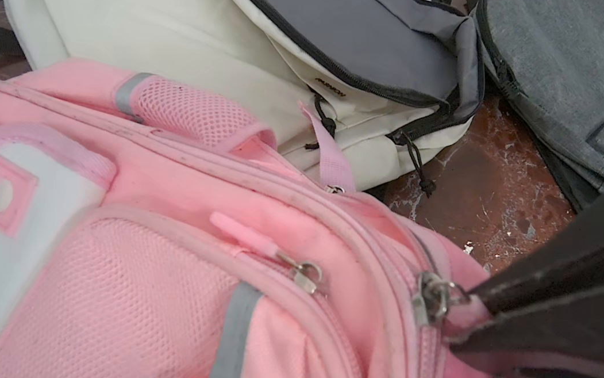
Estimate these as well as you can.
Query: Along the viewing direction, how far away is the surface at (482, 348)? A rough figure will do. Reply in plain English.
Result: Measured from the camera, the surface at (482, 348) is 3 inches away.
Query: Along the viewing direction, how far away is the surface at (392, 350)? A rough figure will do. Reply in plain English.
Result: Measured from the camera, the surface at (392, 350) is 3 inches away.
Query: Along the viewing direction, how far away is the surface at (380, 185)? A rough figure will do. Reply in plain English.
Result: Measured from the camera, the surface at (380, 185) is 13 inches away.
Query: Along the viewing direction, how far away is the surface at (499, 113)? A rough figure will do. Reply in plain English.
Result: Measured from the camera, the surface at (499, 113) is 17 inches away.
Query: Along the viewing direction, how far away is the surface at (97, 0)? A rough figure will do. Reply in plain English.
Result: Measured from the camera, the surface at (97, 0) is 14 inches away.
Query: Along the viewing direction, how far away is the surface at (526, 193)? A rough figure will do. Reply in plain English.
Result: Measured from the camera, the surface at (526, 193) is 14 inches away.
